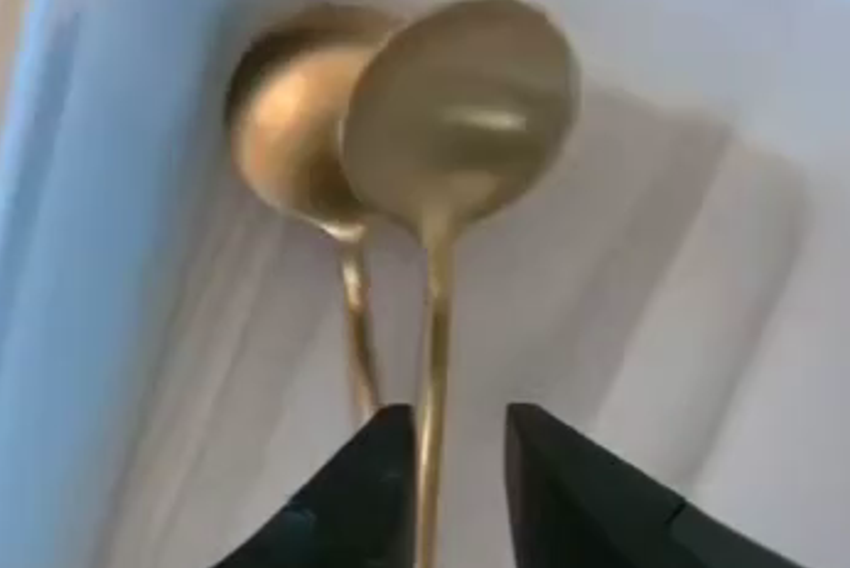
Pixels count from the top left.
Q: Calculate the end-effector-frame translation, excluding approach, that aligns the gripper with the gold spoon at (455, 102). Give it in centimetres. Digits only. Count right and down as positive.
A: [+0, -4]
